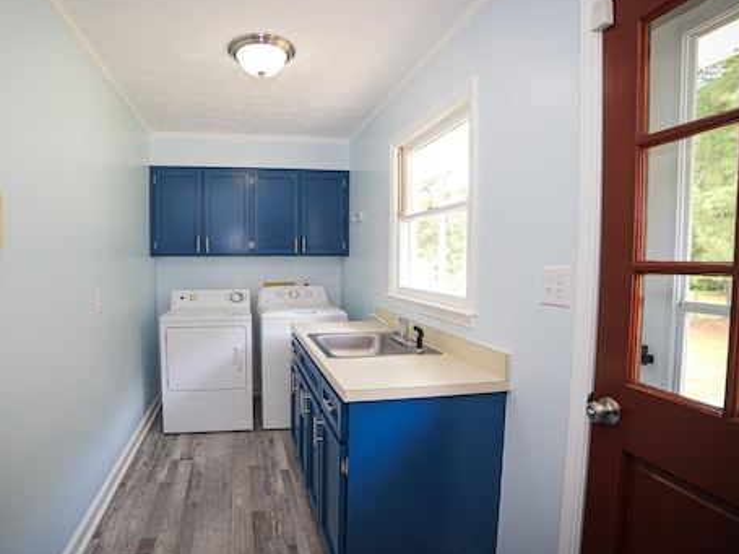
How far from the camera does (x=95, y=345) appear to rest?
1745 millimetres

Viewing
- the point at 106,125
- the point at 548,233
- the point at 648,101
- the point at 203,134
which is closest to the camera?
the point at 648,101

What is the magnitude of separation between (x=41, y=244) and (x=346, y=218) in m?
2.46

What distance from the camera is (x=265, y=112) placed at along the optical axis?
2.66 meters

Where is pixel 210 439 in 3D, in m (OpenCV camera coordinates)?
(-1.25, 1.25, 2.64)

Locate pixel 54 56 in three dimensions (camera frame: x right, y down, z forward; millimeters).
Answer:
(-1318, -922, 1330)

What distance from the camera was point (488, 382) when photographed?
58.8 inches

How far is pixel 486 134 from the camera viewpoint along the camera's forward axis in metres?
1.62

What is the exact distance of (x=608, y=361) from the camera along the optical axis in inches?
44.5

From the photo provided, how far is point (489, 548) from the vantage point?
154 centimetres

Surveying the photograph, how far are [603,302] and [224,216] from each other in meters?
2.83

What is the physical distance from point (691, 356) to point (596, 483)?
443mm

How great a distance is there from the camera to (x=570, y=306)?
1.24m

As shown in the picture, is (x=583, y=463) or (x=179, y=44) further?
(x=179, y=44)

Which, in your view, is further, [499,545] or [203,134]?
[203,134]

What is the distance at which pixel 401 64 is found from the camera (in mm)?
2095

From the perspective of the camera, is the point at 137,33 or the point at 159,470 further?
the point at 159,470

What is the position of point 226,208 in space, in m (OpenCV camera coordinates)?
(-1.31, -0.61, 3.11)

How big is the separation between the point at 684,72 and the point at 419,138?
4.51ft

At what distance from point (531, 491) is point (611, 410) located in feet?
1.64

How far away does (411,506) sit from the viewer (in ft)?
4.60

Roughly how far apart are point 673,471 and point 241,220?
9.92 feet

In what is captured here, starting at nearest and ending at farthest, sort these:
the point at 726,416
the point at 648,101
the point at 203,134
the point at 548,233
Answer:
1. the point at 726,416
2. the point at 648,101
3. the point at 548,233
4. the point at 203,134
